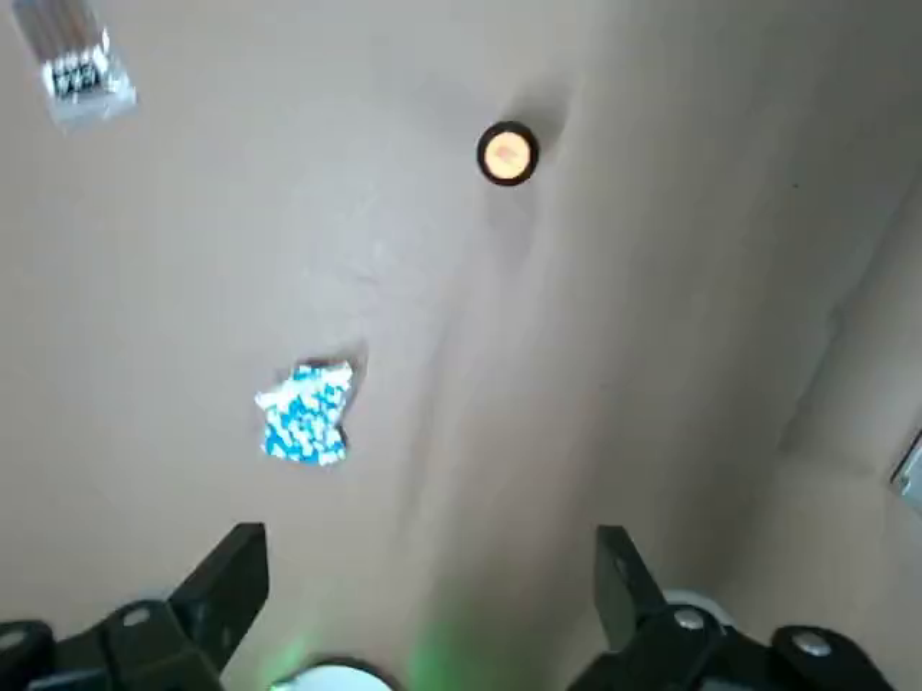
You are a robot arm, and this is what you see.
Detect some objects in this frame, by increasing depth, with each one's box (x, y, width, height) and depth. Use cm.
- white round object: [484, 131, 48, 49], 37.0 cm
- clear plastic package: [13, 0, 124, 130], 46.1 cm
- blue and white packet: [255, 361, 102, 105], 54.1 cm

